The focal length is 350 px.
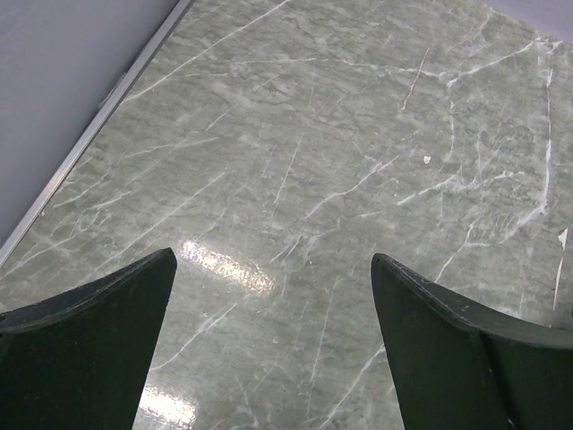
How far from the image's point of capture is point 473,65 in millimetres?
445

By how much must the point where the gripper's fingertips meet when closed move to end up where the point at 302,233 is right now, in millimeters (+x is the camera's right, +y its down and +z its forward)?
(23, -2, 202)

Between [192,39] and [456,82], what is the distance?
324mm

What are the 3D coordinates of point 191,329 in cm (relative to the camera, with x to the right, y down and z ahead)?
(-8.4, 10.0, 31.2)

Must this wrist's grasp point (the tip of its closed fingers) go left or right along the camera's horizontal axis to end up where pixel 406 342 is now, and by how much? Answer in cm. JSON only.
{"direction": "right", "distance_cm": 4.2}

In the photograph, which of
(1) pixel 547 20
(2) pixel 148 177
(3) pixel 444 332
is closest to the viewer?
(3) pixel 444 332

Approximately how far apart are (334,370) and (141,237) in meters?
0.216

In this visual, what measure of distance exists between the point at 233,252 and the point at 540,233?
34.0 centimetres

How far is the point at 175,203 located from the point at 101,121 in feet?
0.394

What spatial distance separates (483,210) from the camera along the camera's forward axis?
1.268 ft

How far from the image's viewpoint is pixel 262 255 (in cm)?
33.9

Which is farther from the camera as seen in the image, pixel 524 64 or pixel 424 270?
pixel 524 64

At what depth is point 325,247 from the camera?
0.350 m

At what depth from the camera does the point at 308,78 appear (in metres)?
0.405

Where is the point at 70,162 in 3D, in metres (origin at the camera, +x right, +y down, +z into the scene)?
(-0.213, -0.054, 0.344)

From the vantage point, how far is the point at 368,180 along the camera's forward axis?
0.378m

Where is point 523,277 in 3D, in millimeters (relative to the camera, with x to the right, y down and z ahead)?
(254, 64, 370)

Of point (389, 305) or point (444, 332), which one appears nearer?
point (444, 332)

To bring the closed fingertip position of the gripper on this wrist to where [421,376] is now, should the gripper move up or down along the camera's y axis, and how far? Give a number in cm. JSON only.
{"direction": "down", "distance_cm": 2.5}

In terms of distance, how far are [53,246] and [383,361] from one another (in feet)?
1.057

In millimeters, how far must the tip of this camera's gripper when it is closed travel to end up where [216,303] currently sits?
191

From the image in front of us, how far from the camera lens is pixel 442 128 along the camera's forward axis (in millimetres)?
410

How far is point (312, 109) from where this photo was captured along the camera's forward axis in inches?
15.48

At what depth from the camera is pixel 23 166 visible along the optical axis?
1.056 feet

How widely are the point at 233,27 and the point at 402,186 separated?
27.0cm

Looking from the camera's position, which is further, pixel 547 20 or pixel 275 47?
pixel 547 20

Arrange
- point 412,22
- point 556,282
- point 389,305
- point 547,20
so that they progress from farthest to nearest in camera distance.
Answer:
point 547,20, point 412,22, point 556,282, point 389,305
